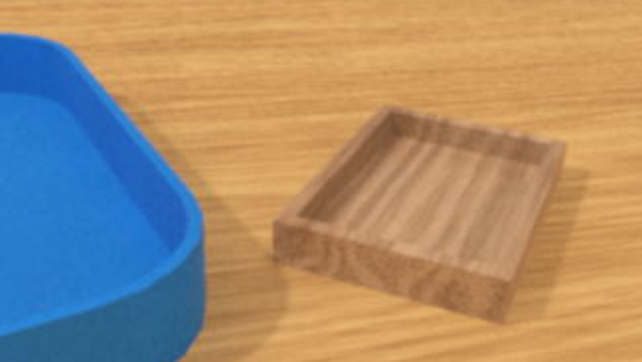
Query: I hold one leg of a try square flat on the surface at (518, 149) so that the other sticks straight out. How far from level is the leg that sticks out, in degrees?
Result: Approximately 2 deg
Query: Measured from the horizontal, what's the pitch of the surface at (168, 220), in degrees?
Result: Approximately 90 deg
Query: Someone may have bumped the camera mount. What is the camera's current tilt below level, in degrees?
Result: Approximately 29 deg
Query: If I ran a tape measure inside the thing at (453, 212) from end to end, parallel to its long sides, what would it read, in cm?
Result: Approximately 8.4 centimeters
